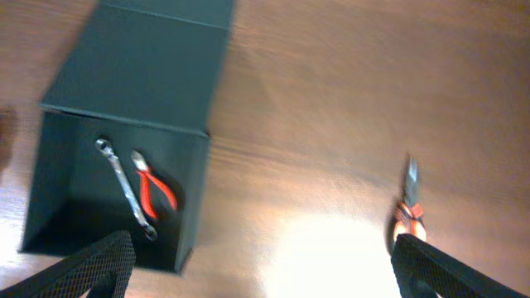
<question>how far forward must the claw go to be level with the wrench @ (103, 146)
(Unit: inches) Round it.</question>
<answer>11 inches.</answer>
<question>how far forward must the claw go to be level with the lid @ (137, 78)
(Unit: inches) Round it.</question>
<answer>11 inches.</answer>
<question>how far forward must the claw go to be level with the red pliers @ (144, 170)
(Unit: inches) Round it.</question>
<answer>11 inches.</answer>
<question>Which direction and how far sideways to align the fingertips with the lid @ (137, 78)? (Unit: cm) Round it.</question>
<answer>Left: 17 centimeters.</answer>
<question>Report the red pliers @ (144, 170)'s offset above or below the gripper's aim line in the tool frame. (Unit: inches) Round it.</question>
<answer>Down: 5 inches.</answer>
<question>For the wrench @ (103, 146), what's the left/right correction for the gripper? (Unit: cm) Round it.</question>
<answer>Left: 24 centimeters.</answer>
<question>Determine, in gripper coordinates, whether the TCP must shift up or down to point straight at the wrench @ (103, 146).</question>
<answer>Down.</answer>
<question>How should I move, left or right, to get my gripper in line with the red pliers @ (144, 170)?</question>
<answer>Left.</answer>
